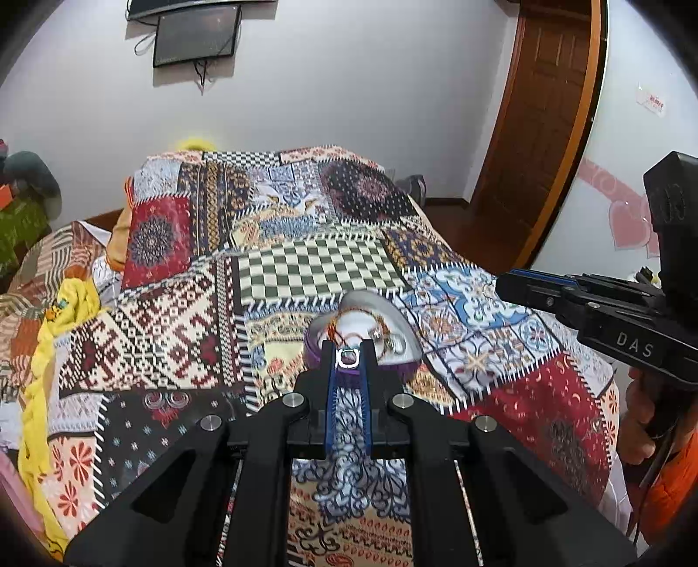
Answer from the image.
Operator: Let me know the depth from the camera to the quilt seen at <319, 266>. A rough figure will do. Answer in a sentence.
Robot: Looking through the camera, the quilt seen at <319, 266> is about 33cm away.
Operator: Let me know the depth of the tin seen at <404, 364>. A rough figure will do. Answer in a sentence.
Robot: Looking through the camera, the tin seen at <404, 364> is about 21cm away.
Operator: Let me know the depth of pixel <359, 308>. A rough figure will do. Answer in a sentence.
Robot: Looking through the camera, pixel <359, 308> is about 26cm away.
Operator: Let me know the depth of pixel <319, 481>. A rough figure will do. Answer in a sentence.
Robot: Looking through the camera, pixel <319, 481> is about 14cm away.
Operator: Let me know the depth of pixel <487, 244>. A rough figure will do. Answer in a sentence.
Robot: Looking through the camera, pixel <487, 244> is about 183cm away.
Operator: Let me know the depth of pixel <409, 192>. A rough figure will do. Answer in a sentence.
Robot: Looking through the camera, pixel <409, 192> is about 156cm away.
